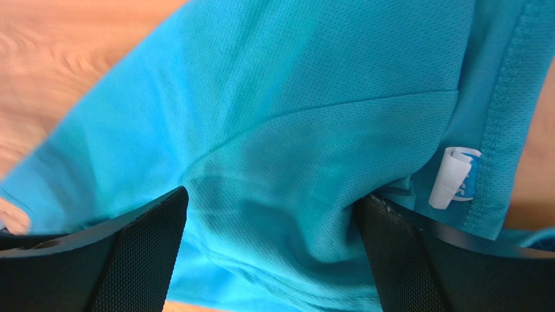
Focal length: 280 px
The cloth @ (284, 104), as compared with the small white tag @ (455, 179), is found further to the left in the image.
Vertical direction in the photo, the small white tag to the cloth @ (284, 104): up.
